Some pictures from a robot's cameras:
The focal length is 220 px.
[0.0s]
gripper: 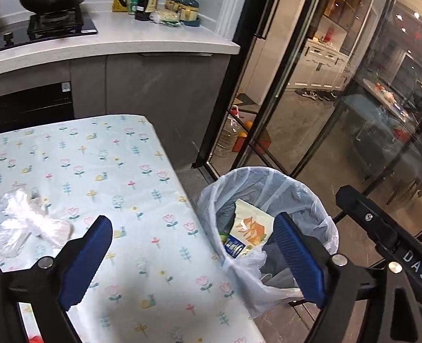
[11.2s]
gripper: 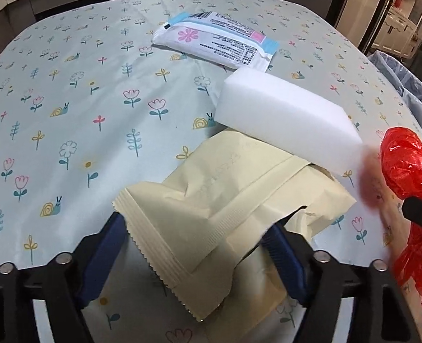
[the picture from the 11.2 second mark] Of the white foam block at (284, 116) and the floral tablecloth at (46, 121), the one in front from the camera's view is the white foam block.
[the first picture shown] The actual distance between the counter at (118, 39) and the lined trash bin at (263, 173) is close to 57.0 centimetres.
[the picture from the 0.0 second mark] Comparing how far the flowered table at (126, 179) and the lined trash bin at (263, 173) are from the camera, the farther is the lined trash bin.
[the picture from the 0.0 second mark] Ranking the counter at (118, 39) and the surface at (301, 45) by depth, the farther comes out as the surface at (301, 45).
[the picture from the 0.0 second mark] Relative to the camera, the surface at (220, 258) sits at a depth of 27.6 centimetres.
